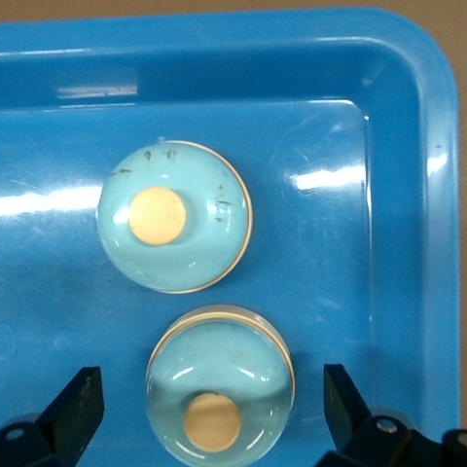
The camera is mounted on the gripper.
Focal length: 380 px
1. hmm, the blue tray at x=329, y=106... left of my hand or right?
Easy: right.
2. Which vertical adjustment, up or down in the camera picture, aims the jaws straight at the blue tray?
Up, in its own frame.
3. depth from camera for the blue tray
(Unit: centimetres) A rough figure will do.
Roughly 17 cm from the viewpoint.
